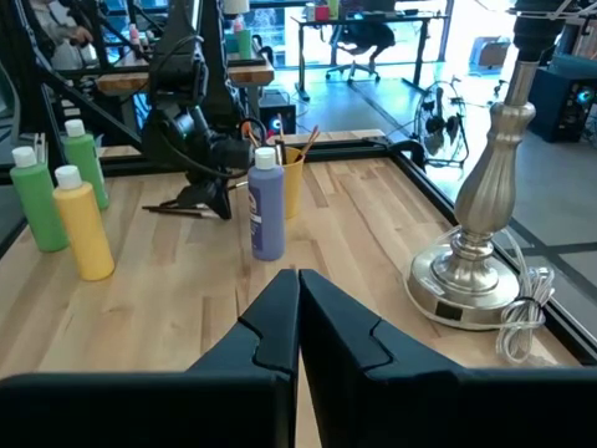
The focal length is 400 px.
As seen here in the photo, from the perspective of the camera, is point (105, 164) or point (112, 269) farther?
point (105, 164)

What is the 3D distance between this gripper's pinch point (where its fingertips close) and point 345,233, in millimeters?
557

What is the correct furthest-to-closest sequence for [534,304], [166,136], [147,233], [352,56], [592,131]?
[352,56], [592,131], [147,233], [166,136], [534,304]

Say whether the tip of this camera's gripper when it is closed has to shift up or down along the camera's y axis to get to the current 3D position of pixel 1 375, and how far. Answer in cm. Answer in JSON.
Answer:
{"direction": "down", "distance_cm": 14.6}

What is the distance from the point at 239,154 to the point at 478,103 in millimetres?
3449

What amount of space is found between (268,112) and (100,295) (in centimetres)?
174.1

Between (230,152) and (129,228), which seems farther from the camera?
(129,228)

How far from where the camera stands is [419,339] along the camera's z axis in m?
0.47

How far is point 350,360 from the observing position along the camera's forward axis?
0.213 feet

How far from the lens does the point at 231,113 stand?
0.81 meters

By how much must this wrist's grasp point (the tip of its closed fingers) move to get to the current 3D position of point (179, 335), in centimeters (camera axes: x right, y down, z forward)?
(-14.3, 11.3, 36.0)

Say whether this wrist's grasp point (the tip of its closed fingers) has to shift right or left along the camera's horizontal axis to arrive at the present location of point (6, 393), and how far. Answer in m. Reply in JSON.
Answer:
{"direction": "left", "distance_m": 0.026}

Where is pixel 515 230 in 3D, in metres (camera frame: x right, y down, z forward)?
(1.125, 0.035, 2.194)

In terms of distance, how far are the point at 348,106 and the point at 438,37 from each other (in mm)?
1440

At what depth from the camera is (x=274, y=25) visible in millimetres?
4137

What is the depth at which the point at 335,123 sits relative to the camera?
11.135ft

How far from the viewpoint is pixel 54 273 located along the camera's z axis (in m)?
0.56

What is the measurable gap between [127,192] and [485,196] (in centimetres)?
63.6

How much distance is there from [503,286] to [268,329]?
48.9 centimetres

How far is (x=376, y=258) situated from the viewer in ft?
1.98

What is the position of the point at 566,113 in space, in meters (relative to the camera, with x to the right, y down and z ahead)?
(1.978, -0.816, 3.138)

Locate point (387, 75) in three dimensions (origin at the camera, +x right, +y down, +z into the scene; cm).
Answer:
(100.1, -169.1, 468.3)

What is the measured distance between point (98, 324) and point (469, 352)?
433 mm

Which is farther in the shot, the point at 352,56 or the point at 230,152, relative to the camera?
the point at 352,56

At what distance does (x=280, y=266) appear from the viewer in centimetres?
58.3

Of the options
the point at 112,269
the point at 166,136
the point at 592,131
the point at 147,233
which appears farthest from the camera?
the point at 592,131

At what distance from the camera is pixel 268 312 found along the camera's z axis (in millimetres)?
78
